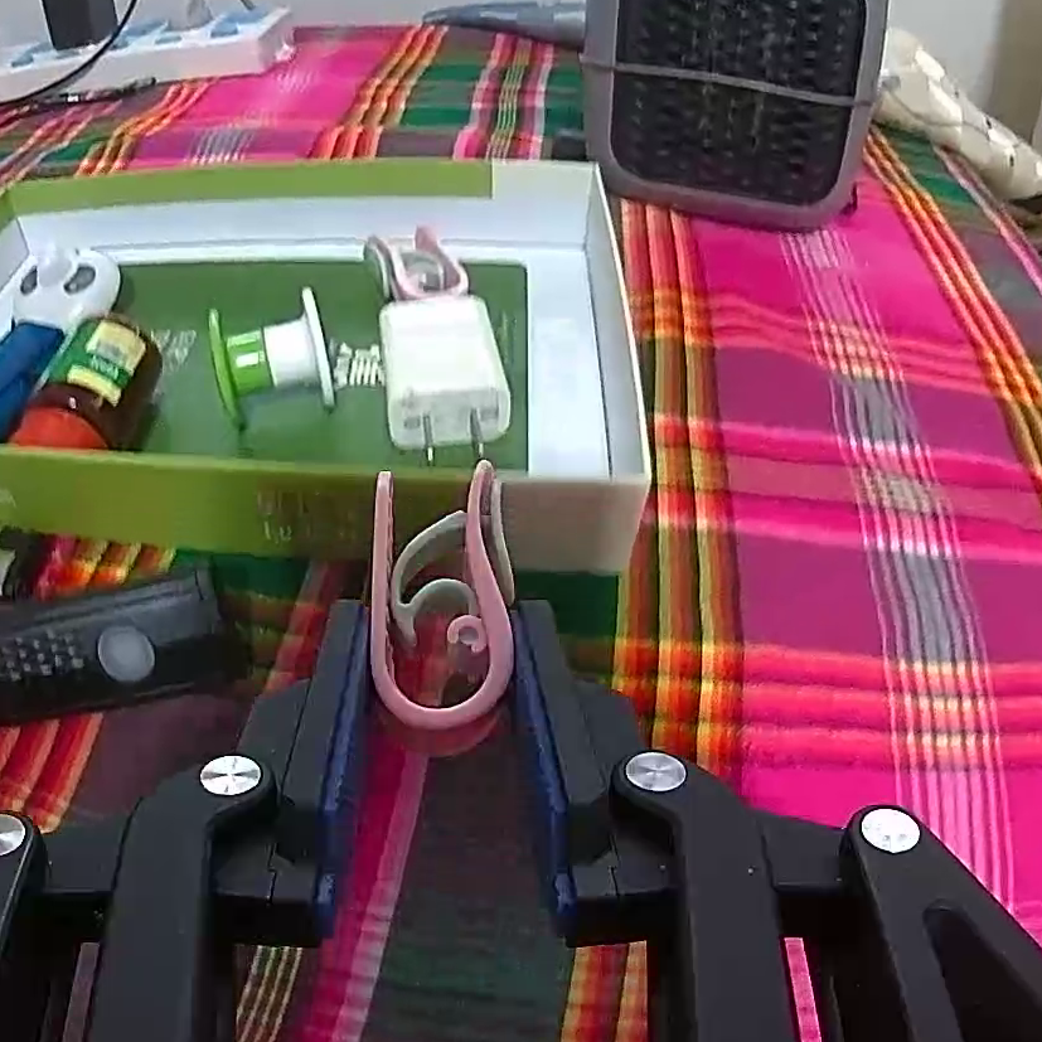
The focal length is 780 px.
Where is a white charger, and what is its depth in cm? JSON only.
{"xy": [442, 372], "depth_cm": 20.5}
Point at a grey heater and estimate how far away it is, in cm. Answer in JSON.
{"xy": [738, 71], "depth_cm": 24.9}
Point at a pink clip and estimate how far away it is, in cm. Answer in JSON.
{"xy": [439, 594], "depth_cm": 12.0}
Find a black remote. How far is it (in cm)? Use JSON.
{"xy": [91, 652], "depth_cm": 14.9}
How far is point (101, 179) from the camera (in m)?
0.27
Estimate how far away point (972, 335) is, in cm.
24.7
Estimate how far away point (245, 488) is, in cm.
17.0
